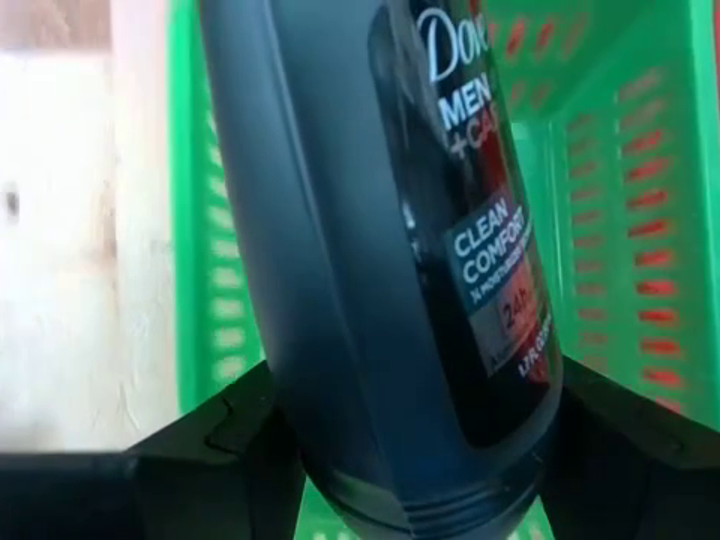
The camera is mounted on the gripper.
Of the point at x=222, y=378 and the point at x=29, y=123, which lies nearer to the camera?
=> The point at x=222, y=378.
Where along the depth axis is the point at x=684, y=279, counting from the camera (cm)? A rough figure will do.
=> 10 centimeters.
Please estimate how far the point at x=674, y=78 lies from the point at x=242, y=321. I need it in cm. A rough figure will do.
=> 11 centimeters.
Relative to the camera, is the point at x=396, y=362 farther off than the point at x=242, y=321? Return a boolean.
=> False
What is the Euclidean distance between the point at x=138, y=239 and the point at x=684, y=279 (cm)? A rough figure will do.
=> 15 centimeters.
